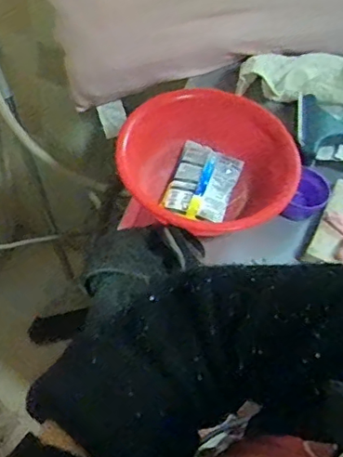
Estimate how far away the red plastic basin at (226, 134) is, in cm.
83.3
